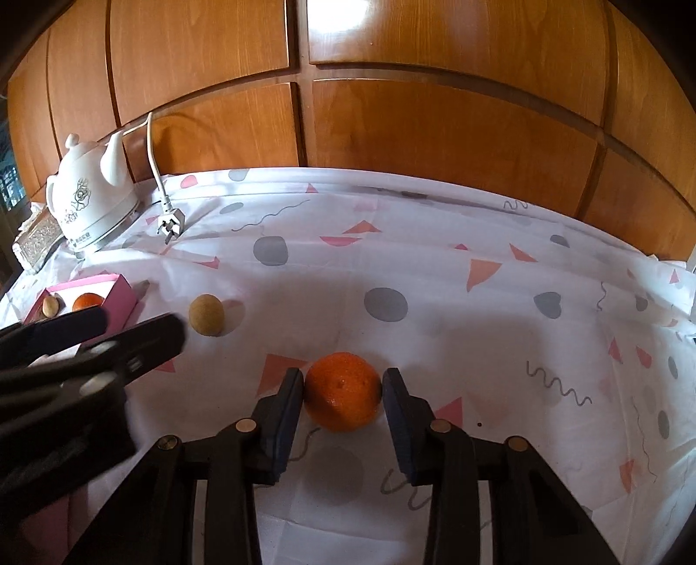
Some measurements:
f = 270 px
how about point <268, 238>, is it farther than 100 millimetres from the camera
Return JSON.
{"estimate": true}
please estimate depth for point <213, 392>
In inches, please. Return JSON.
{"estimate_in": 5.5}
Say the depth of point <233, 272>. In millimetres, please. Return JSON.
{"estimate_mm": 204}
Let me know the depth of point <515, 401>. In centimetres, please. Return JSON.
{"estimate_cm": 13.2}
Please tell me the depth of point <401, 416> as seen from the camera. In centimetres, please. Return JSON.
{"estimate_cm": 8.7}
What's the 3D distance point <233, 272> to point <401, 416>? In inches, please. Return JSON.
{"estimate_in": 6.8}
